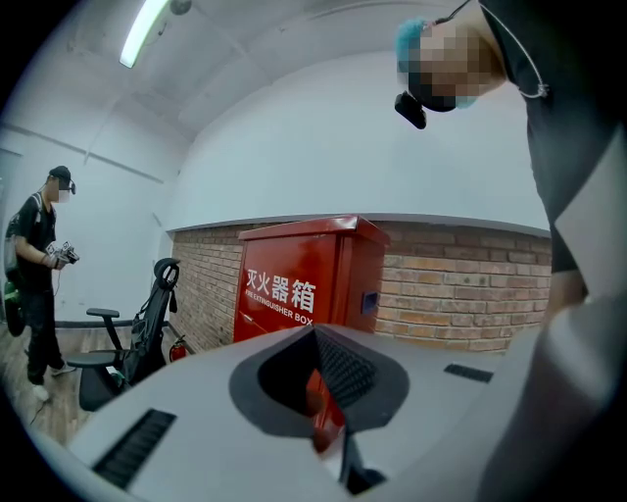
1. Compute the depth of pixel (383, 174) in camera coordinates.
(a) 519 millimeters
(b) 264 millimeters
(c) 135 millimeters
(a)
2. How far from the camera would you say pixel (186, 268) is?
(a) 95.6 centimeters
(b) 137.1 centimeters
(b)
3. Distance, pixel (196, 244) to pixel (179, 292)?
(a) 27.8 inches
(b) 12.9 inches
(a)
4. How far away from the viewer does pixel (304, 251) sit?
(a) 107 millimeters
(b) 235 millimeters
(b)
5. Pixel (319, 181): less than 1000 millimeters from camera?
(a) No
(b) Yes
(b)
